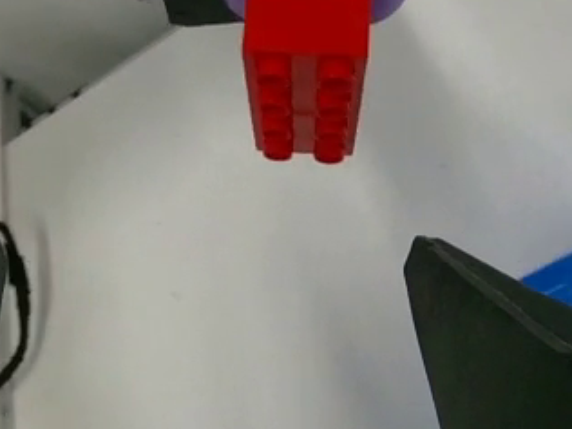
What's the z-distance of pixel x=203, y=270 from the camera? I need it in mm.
About 466 mm.
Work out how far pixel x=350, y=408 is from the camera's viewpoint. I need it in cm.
About 38.4 cm.
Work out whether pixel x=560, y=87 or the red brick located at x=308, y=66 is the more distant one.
Pixel x=560, y=87.
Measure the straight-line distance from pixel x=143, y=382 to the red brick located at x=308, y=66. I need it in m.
About 0.321 m.
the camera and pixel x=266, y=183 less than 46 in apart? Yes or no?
Yes.
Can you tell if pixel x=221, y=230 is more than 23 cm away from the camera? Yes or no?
Yes.
